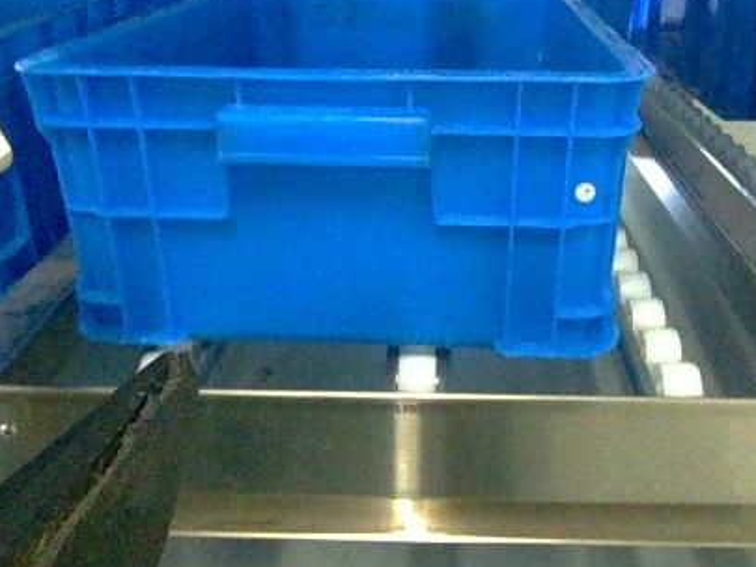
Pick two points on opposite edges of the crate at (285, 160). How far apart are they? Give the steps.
True size ≈ 29.2 cm
Edge pixels: (55, 153), (623, 172)
Size in the image = √((623 - 55)² + (172 - 153)²) = 568 px
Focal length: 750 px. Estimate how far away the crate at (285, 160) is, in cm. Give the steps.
Distance from the camera = focal length × true size / size in the image = 750 × 29.2 / 568 = 38.6 cm
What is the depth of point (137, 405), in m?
0.085
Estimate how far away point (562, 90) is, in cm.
35.0
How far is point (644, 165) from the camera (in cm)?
75.1
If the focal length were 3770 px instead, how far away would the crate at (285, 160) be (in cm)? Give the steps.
Distance from the camera = focal length × true size / size in the image = 3770 × 29.2 / 568 = 193.8 cm
